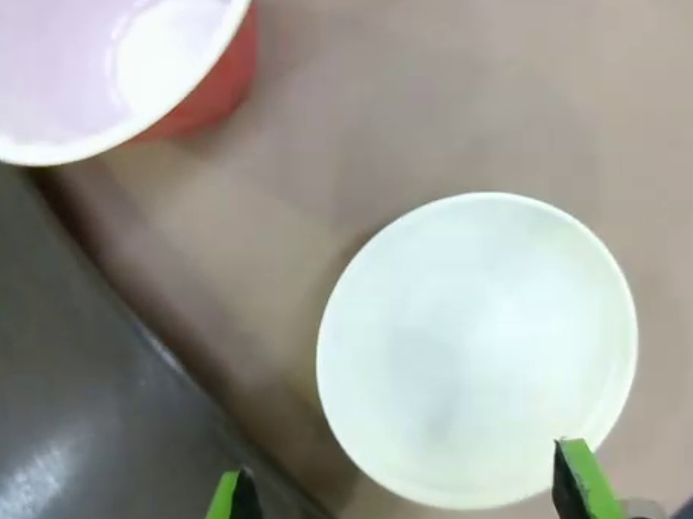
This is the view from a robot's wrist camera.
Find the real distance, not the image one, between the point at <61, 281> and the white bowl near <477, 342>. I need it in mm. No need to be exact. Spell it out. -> one hundred sixty-six millimetres
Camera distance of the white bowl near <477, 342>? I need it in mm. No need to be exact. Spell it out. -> two hundred fourteen millimetres
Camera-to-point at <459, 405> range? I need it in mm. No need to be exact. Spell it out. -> two hundred fourteen millimetres
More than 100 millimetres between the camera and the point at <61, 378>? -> yes
